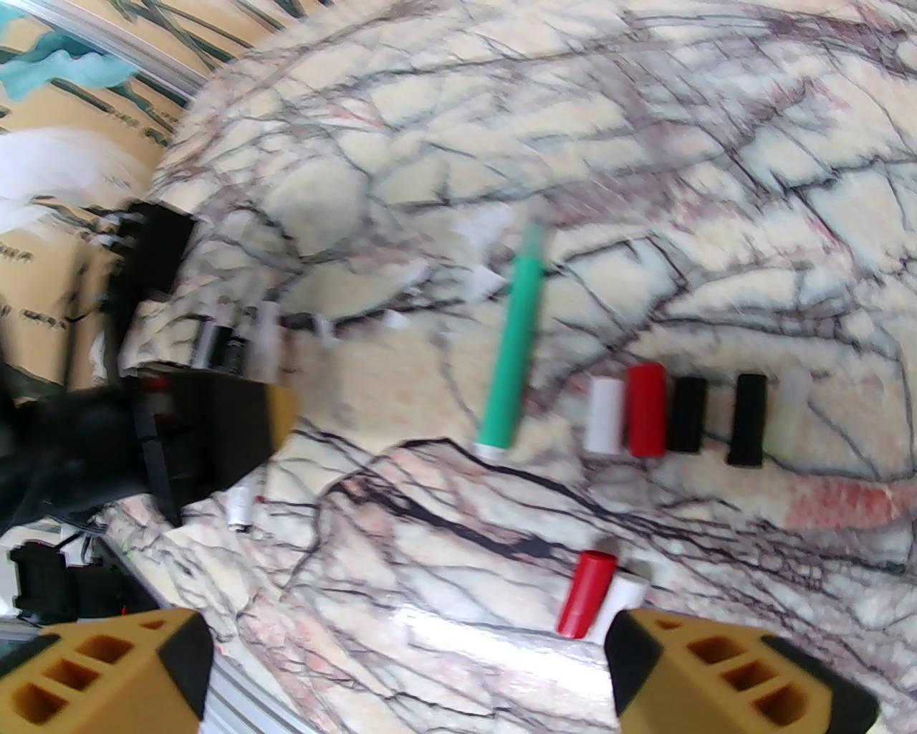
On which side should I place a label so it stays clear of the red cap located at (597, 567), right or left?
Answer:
left
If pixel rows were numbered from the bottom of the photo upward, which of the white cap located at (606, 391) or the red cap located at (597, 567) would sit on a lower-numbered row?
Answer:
the red cap
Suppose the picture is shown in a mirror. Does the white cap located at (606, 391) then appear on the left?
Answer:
yes
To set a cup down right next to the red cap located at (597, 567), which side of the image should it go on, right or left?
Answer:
right
